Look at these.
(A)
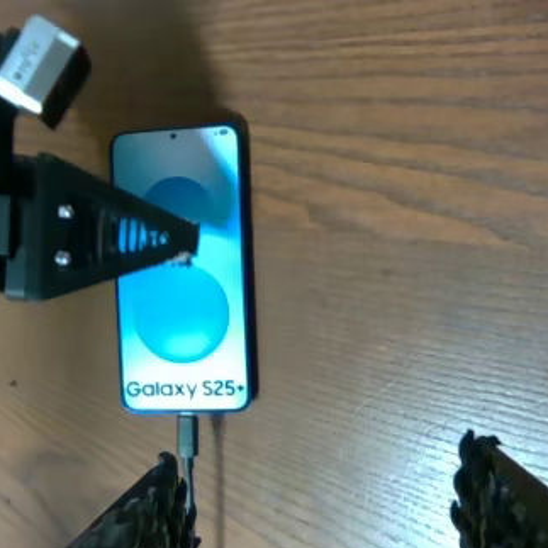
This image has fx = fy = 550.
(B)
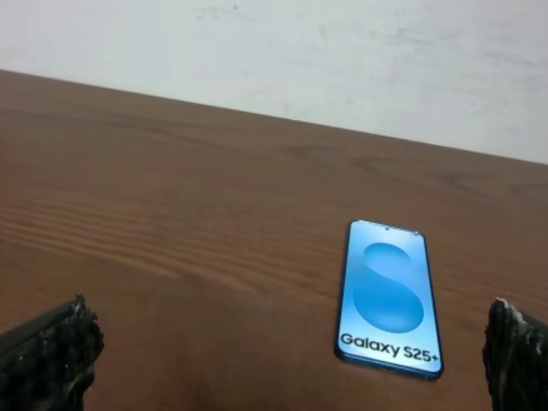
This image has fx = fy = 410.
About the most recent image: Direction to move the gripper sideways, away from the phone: left.
